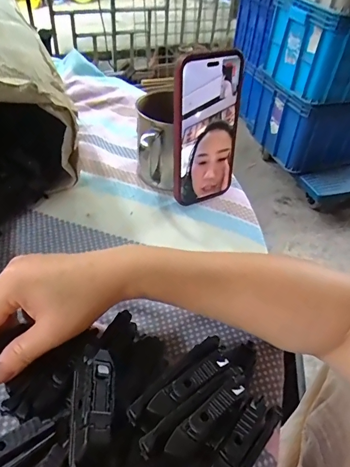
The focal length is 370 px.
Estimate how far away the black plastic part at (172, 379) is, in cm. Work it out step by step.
Opposite edges: (131, 423), (224, 347)
True span across the line of sight ≈ 7.9 cm
Apparent span = √((224 - 131)² + (423 - 347)²) = 120 px
Distance = focal length · true span / apparent span = 370 · 7.9 / 120 = 24.4 cm
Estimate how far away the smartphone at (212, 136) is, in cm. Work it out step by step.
Opposite edges: (212, 51), (201, 201)
True span across the line of sight ≈ 16.0 cm
Apparent span = √((212 - 201)² + (201 - 51)²) = 150 px
Distance = focal length · true span / apparent span = 370 · 16.0 / 150 = 39.5 cm
